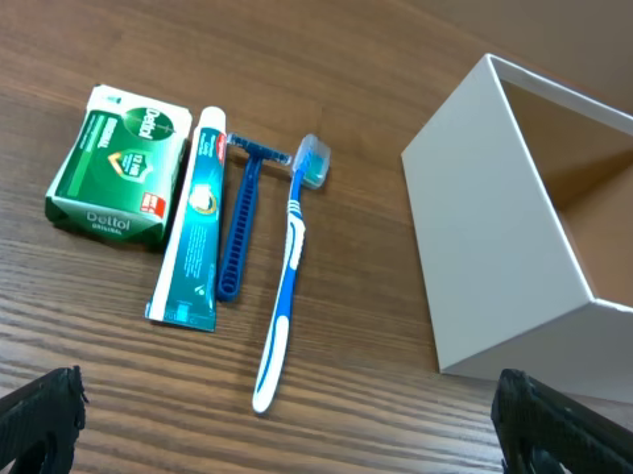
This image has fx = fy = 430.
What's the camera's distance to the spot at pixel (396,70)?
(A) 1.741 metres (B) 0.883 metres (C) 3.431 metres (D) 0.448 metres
(D)

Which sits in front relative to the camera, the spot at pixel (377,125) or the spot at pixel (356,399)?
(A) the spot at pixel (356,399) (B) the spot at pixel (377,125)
(A)

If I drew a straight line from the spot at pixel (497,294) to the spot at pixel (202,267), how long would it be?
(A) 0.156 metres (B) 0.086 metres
(A)

